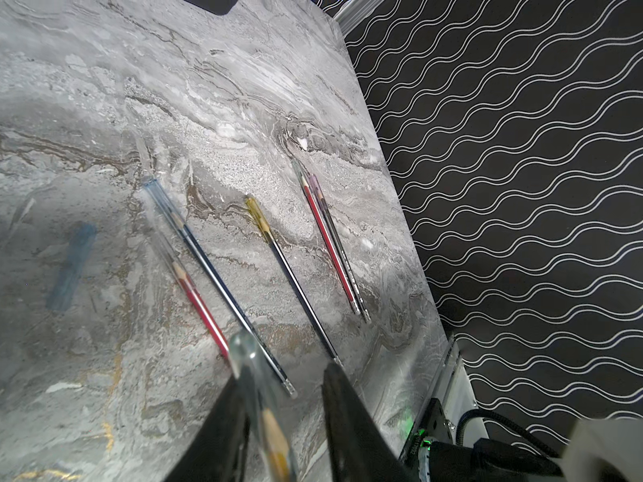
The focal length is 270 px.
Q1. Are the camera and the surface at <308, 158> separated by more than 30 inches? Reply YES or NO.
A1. NO

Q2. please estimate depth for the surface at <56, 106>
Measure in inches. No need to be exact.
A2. 6 inches

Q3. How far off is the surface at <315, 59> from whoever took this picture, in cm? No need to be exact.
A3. 47 centimetres

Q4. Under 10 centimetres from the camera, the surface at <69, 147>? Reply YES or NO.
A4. NO

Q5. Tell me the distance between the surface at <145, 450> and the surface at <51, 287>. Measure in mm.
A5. 103 millimetres

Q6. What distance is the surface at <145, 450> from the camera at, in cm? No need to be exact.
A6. 15 centimetres

